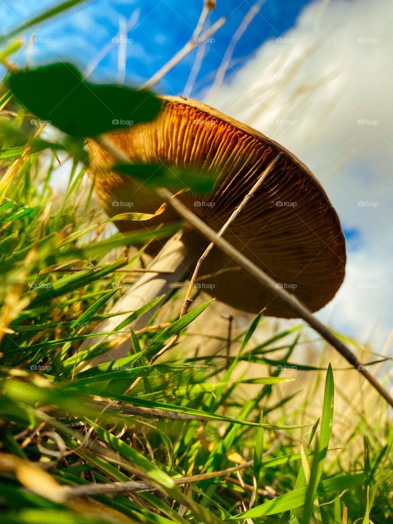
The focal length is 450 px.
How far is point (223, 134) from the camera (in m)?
0.136
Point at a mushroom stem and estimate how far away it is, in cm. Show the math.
Position in the image: (143, 295)
Edge pixels: (79, 371), (190, 232)
Size in pixels = √((190 - 79)² + (371 - 232)²) = 178 px
Actual size ≈ 6.6 cm
Distance = focal length × actual size / size in pixels = 450 × 6.6 / 178 = 16.7 cm
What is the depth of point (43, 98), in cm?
5.8
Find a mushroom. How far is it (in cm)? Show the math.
Position in the image: (258, 228)
Edge pixels: (91, 140), (342, 278)
Size in pixels = √((342 - 91)² + (278 - 140)²) = 286 px
Actual size ≈ 10.0 cm
Distance = focal length × actual size / size in pixels = 450 × 10.0 / 286 = 15.7 cm
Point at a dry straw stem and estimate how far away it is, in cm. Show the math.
Position in the image: (204, 256)
Edge pixels: (129, 392), (280, 153)
Size in pixels = √((280 - 129)² + (392 - 153)²) = 283 px
Actual size ≈ 7.1 cm
Distance = focal length × actual size / size in pixels = 450 × 7.1 / 283 = 11.3 cm
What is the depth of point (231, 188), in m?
0.153
